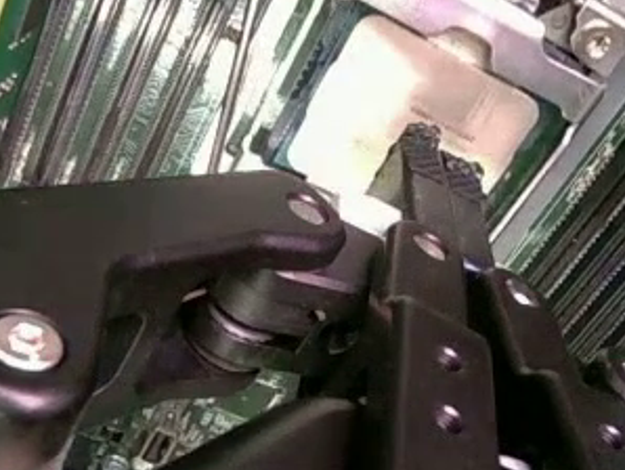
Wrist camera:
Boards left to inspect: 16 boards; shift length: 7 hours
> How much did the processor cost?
I can't tell the processor's price from the photo.
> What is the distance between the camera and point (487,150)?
around 6.9 inches
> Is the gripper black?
Yes, the gripper is black.
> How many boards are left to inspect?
16 boards
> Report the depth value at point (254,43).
around 6.8 inches
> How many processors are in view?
There is one processor in view.
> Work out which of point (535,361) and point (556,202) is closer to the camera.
point (535,361)
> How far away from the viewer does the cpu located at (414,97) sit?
around 6.7 inches
